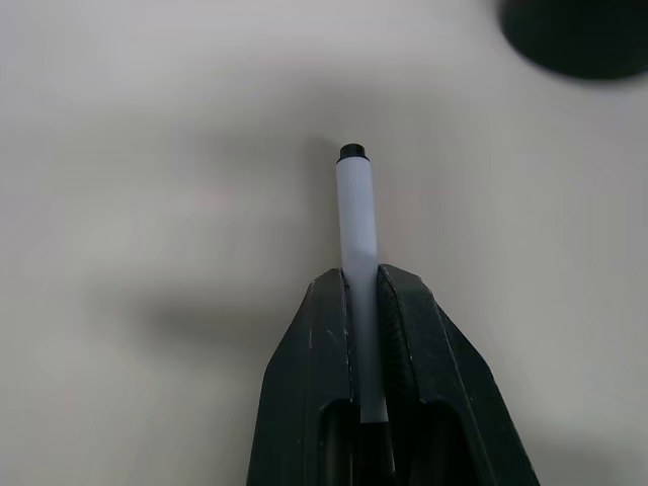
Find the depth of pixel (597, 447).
90 mm
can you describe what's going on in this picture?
a dark gripper is pinching a white marker-like stick with a black tip, pointing away from the camera. below is a plain pale surface with soft shadows on it. part of a dark rounded object shows in the top right corner.
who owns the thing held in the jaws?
can't tell from the photo
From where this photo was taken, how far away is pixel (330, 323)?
70 mm
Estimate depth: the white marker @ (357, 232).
93 mm
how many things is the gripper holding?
it's holding just one thing.
